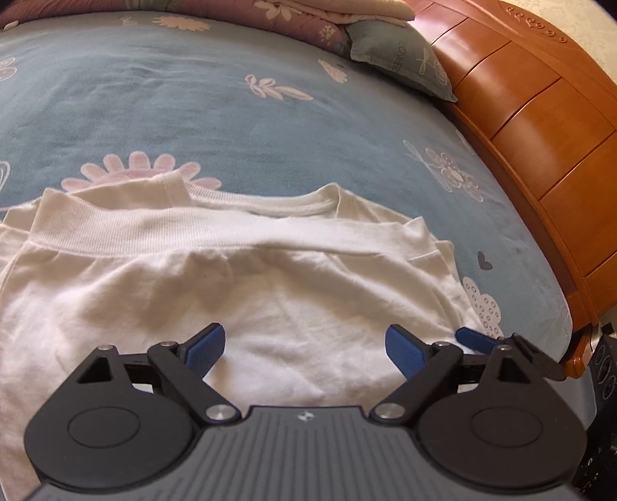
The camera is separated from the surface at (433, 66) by 29.3 in.
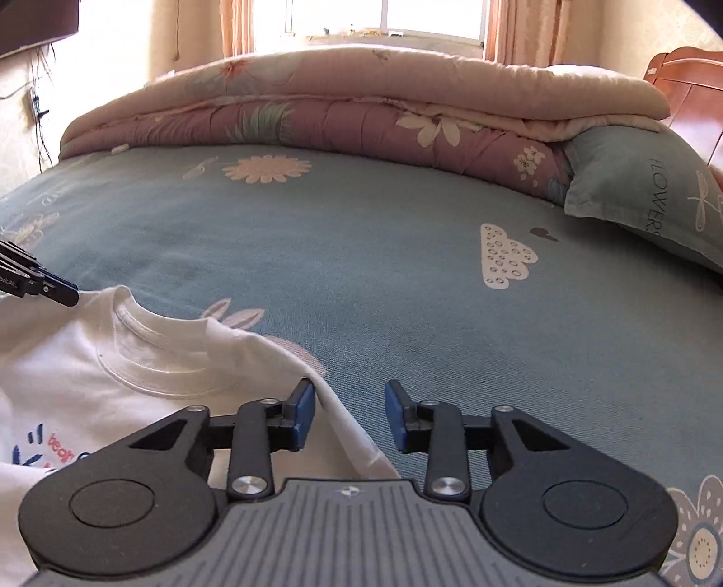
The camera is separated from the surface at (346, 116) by 21.9 in.
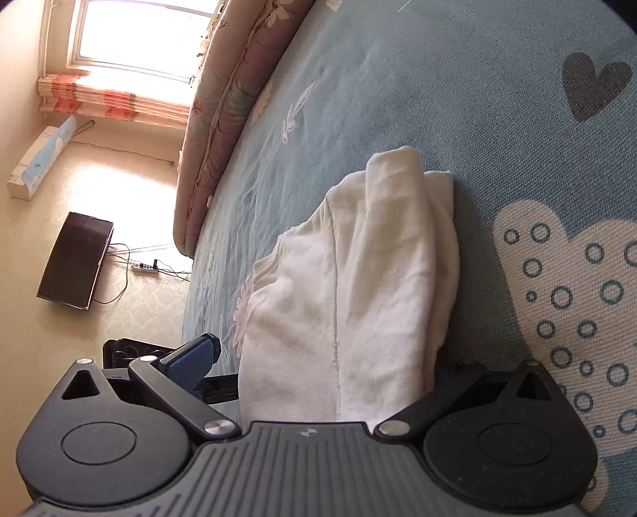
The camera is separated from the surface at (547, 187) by 3.4 in.
